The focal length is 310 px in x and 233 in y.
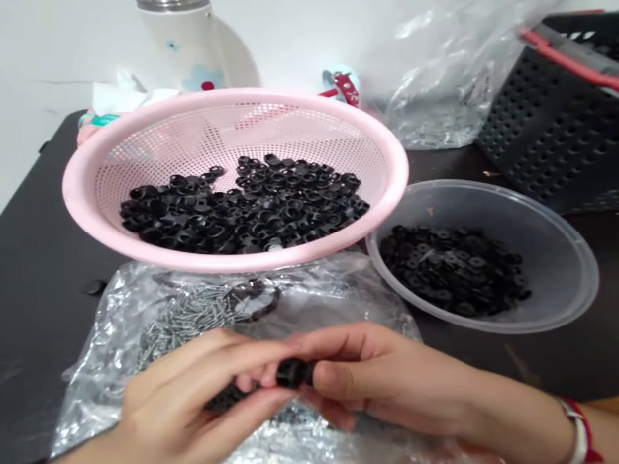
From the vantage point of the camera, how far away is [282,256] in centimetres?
21.2

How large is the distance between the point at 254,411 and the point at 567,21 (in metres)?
0.535

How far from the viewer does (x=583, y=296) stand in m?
0.215

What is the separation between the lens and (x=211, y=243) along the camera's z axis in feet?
0.868

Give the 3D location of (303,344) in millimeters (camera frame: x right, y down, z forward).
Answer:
(-3, 85, 182)

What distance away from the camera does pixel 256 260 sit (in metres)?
0.211

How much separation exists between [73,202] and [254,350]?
199mm

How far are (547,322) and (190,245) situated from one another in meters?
0.262

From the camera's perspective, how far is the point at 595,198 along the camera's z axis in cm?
31.6

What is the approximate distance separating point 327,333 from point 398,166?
186mm

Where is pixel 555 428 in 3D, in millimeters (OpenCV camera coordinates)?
(137, 145, 177)

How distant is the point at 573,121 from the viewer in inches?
10.99

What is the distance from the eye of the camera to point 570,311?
0.208m

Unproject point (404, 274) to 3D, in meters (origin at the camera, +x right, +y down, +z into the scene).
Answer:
(0.086, 0.051, 0.281)

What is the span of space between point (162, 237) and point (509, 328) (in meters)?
0.270

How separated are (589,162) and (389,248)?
0.705 feet

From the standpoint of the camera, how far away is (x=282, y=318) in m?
0.272

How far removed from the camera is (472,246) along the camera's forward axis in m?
0.307
